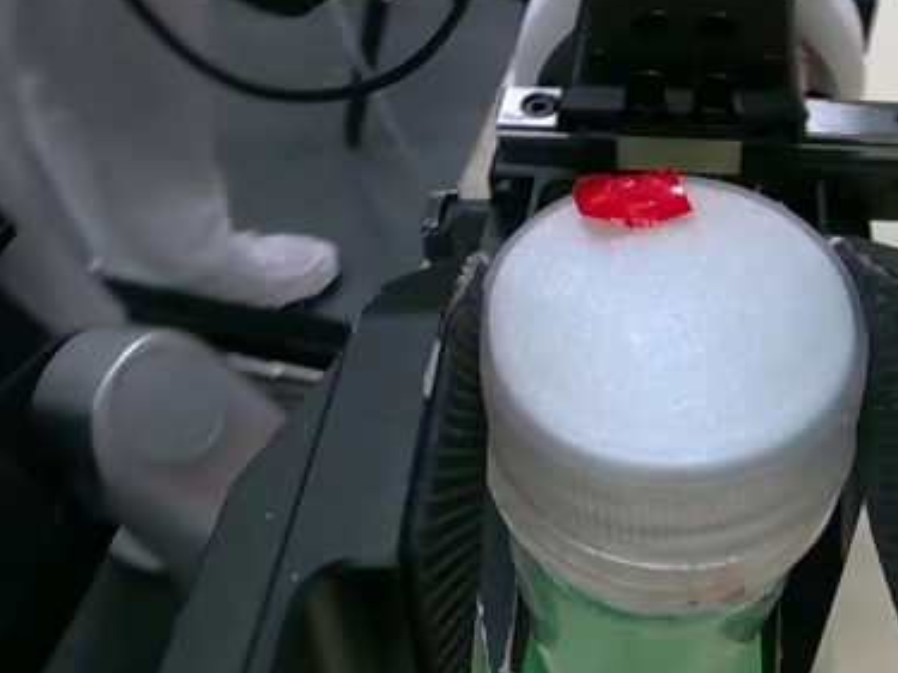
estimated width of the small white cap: 3.5 cm
